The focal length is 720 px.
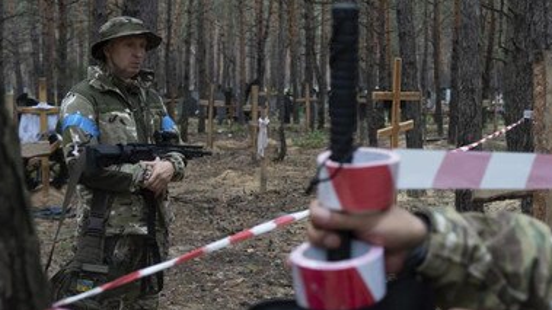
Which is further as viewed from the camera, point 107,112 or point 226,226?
point 226,226

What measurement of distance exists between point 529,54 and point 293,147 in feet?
41.8

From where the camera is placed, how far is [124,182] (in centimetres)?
413

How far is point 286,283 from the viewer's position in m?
6.62

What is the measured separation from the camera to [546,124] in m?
4.89

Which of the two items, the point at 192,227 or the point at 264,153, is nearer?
the point at 192,227

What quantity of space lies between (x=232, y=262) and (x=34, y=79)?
29.1 meters

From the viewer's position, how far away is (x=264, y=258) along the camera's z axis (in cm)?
758

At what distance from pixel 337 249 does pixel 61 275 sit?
123 inches

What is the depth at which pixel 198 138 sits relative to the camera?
22.2m

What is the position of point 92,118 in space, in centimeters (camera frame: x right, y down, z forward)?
(-108, -22, 430)

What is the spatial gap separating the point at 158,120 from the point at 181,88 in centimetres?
2823

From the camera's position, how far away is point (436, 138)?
67.4 ft

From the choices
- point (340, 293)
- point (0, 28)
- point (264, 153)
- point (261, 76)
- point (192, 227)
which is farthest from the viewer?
point (261, 76)

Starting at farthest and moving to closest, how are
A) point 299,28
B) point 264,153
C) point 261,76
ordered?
point 299,28
point 261,76
point 264,153

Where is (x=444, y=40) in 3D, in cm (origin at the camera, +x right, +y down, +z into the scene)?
(1394, -949, 5881)

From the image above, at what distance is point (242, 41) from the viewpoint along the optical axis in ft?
96.6

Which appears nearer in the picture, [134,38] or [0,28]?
[134,38]

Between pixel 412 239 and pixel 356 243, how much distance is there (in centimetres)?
13

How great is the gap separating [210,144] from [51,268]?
11282mm

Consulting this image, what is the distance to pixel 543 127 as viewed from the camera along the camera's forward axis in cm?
491

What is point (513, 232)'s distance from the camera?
4.72 feet

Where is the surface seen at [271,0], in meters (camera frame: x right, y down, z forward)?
(-0.15, -5.45, 25.27)
